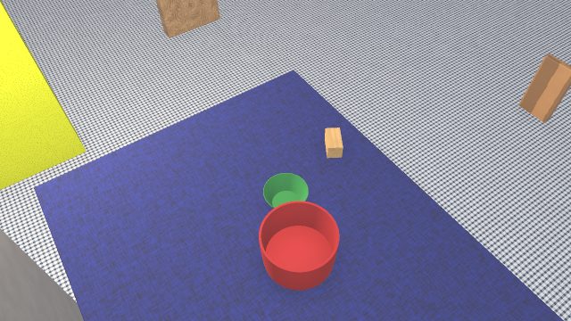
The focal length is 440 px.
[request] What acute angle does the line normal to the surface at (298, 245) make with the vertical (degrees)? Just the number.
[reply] 0
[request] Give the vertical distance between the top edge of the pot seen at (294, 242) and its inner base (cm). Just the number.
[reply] 8.1
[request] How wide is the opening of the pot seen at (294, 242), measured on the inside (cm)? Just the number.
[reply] 13.9
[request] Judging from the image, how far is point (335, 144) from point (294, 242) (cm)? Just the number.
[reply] 25.8
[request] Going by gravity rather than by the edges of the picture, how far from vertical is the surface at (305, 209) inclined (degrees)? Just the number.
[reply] 1
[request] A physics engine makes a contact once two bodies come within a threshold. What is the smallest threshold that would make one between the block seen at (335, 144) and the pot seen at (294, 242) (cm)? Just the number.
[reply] 18.8
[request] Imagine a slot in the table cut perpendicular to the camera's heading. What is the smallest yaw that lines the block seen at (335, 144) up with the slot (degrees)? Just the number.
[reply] 88
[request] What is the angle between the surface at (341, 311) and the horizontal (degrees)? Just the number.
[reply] 0
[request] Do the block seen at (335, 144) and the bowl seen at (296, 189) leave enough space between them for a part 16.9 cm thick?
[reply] no
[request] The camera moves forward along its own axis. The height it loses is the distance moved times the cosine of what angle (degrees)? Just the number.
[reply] 39
